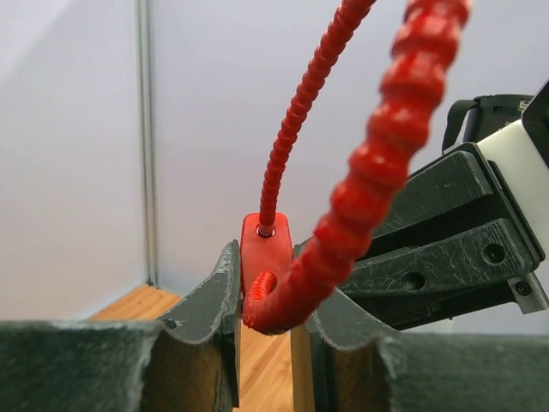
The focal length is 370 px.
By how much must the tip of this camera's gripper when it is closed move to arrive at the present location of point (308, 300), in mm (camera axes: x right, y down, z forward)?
(8, -2, -82)

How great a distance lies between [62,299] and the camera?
86.1 centimetres

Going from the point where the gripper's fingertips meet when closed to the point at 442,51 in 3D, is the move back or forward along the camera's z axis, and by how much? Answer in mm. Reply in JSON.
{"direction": "back", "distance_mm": 101}

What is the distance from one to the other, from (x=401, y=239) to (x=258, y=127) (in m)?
0.745

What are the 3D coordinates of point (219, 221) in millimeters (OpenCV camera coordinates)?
(-148, 43, 996)

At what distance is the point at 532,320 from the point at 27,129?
107.2 cm

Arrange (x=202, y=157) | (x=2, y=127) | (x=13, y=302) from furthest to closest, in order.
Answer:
(x=202, y=157), (x=13, y=302), (x=2, y=127)

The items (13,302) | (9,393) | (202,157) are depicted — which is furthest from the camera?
(202,157)

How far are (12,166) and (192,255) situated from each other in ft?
1.630

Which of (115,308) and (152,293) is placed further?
(152,293)

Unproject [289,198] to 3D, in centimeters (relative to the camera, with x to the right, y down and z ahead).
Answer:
(3.6, -1.7, 89.4)

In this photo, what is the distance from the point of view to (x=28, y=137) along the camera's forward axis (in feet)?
2.393

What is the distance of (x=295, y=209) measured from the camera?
2.942 ft

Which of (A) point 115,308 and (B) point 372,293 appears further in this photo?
(A) point 115,308

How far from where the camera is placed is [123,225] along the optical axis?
1.001m

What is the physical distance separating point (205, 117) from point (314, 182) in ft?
1.054

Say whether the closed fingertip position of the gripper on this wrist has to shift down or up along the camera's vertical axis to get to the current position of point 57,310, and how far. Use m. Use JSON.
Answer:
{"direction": "down", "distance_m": 0.224}

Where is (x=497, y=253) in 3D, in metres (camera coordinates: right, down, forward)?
(0.088, 0.019, 0.144)

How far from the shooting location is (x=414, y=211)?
0.160 m

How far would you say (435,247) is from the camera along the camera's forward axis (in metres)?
0.152

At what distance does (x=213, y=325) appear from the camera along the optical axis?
73mm

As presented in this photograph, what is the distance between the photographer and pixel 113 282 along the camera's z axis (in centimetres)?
100.5

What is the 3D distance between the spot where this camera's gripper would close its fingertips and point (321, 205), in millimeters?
726

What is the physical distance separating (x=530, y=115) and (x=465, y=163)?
0.105 ft

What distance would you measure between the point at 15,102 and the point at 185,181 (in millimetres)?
420

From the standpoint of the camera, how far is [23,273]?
2.512 ft

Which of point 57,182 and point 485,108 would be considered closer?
point 485,108
